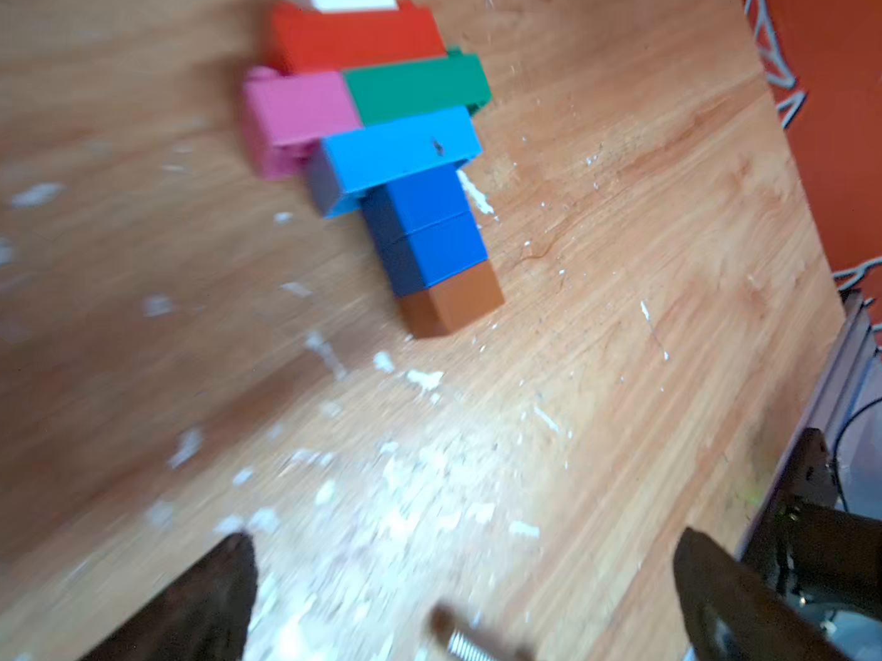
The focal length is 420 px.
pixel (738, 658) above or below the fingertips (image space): below
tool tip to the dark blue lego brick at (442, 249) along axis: 9.6 centimeters
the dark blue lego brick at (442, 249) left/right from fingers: 0.7 centimeters to the left
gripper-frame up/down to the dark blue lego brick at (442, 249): 3.5 centimeters up
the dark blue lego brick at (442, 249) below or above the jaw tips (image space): above
